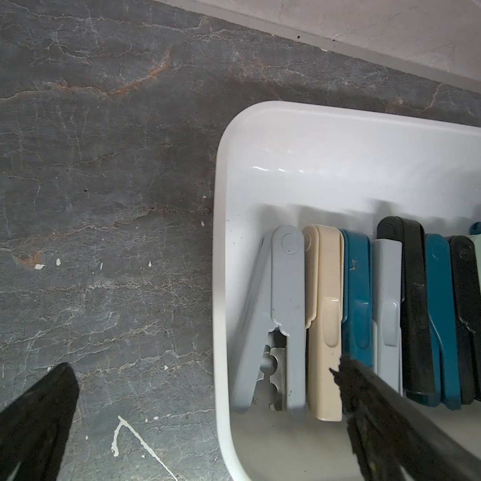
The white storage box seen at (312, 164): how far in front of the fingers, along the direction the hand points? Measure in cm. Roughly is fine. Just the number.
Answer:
20
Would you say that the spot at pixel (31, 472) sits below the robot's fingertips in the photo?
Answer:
yes
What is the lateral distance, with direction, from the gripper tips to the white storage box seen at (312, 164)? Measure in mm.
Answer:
right by 101
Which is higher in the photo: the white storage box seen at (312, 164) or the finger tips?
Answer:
the white storage box seen at (312, 164)
